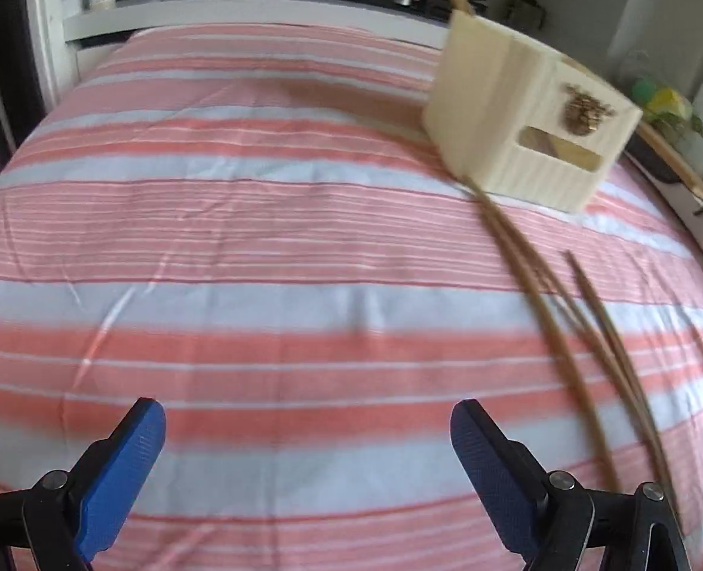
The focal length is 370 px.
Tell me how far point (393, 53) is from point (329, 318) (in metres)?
0.509

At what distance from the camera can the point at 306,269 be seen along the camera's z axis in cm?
18.2

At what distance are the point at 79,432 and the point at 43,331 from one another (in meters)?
0.055

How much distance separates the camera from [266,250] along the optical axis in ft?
0.602

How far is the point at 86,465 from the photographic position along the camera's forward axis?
6.3 centimetres

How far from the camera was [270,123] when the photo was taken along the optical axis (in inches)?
10.38

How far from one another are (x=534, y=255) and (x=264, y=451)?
203mm

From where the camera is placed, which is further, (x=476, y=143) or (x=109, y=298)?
(x=476, y=143)

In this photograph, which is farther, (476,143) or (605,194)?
(605,194)

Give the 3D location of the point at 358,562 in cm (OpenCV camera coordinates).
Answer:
(0.6, 9.6, 10.3)

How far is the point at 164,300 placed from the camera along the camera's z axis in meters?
0.151

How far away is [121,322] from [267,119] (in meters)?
0.201

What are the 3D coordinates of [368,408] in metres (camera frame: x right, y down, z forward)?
(0.008, 0.049, 0.143)

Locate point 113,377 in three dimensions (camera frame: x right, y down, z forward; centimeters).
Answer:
(-9.5, 3.7, 12.3)

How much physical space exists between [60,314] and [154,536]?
0.110 metres

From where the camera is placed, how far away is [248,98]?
289 millimetres

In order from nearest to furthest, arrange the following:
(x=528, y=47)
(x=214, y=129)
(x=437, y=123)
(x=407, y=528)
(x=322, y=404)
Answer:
(x=407, y=528), (x=322, y=404), (x=528, y=47), (x=214, y=129), (x=437, y=123)

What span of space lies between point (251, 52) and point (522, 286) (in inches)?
15.91

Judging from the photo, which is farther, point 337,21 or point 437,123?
point 337,21

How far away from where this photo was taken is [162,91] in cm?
28.0

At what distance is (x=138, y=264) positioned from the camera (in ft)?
0.524

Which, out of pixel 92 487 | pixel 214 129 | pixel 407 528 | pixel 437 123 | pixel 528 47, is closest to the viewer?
pixel 92 487

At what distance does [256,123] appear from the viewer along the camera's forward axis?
261 mm
